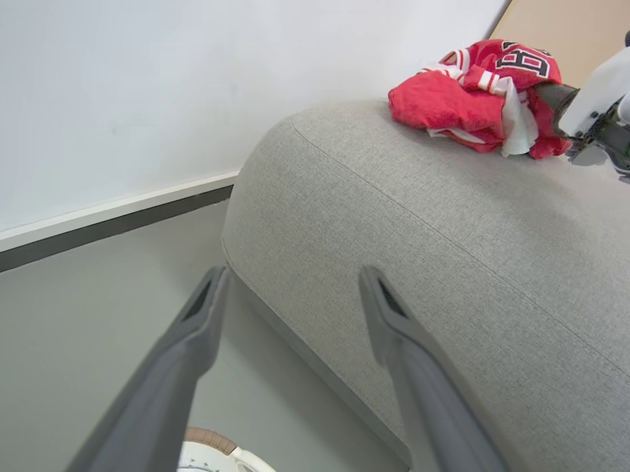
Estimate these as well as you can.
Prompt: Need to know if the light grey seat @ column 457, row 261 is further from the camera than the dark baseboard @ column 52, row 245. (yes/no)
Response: no

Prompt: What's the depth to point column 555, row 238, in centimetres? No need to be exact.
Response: Its depth is about 33 cm.

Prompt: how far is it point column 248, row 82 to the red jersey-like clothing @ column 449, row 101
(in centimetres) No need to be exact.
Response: Straight line: 38 cm.

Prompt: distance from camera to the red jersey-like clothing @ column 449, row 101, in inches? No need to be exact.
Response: Its depth is about 15 in.

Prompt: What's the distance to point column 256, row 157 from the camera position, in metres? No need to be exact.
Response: Point column 256, row 157 sits about 0.40 m away.

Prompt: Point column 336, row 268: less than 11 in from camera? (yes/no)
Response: no

